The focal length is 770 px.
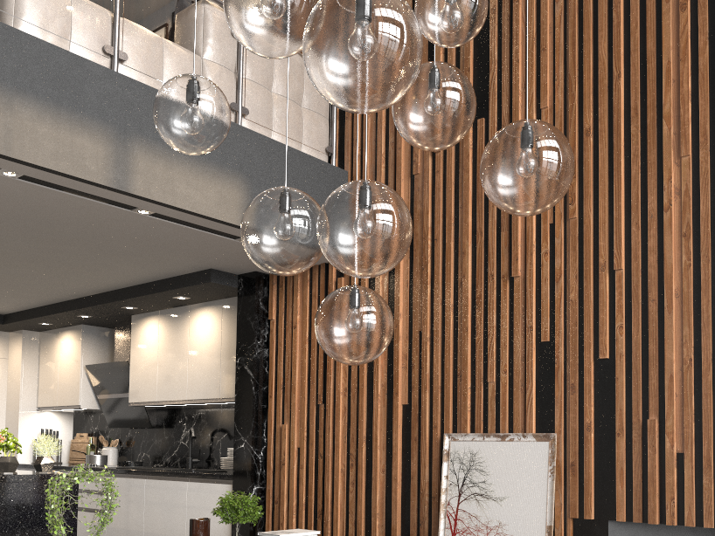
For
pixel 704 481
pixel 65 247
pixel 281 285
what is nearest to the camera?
pixel 704 481

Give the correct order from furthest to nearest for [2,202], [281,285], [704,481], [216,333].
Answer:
[216,333]
[281,285]
[2,202]
[704,481]

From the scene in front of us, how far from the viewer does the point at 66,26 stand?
13.3 ft

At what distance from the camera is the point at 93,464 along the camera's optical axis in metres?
6.87

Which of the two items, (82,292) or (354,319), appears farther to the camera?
(82,292)

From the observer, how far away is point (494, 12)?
486 centimetres

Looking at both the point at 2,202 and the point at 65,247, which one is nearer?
the point at 2,202

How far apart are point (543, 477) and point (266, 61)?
3.06 m

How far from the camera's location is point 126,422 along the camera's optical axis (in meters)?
7.32

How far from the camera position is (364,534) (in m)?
4.75

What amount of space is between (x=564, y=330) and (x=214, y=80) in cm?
248

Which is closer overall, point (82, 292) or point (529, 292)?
point (529, 292)

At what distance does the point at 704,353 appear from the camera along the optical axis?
3622 mm

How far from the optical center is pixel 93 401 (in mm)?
7550

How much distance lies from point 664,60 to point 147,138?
2674mm

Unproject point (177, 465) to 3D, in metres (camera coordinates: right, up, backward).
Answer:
(-1.67, -1.82, -6.92)

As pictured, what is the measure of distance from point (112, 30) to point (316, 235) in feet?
8.99

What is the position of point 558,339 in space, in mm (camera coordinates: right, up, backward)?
(1092, -383, -4130)

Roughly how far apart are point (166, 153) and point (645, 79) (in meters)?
2.53

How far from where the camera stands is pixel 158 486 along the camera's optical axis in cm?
608

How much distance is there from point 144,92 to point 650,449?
10.4 feet

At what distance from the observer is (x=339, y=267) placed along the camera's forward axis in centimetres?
191

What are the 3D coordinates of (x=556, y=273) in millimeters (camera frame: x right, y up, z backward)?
(1087, -33, -4225)
